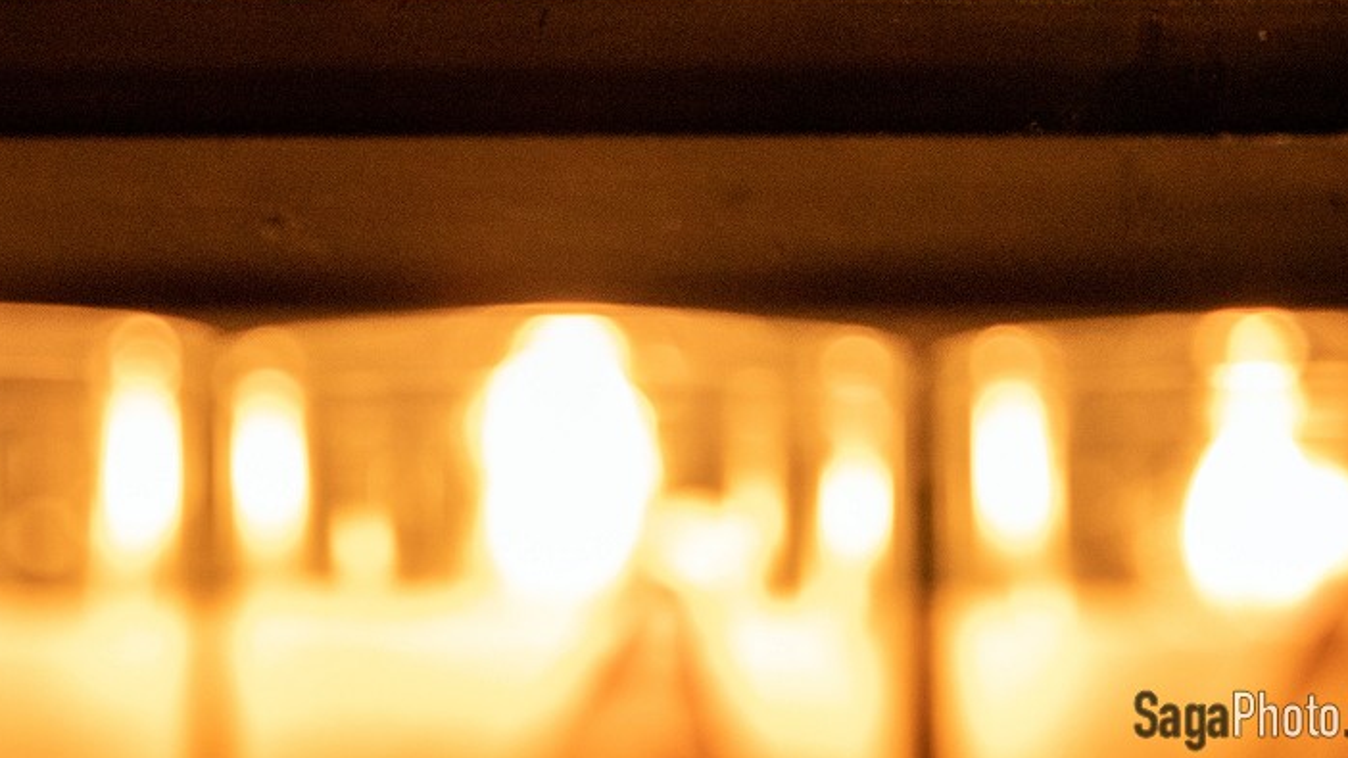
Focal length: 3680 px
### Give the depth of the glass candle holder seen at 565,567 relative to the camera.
32.9 centimeters

